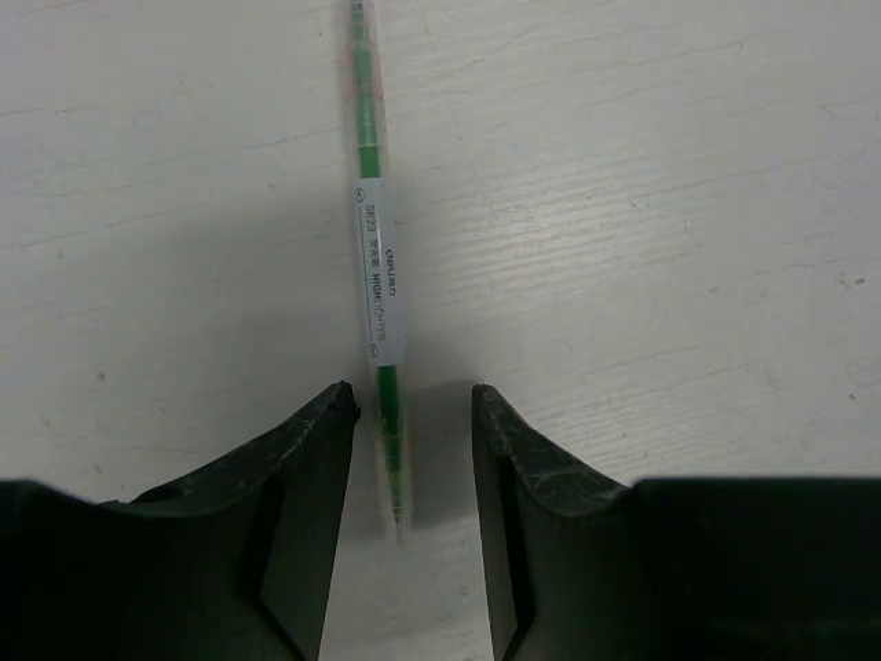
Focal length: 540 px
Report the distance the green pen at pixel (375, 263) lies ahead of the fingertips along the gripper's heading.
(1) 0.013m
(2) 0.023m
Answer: 2
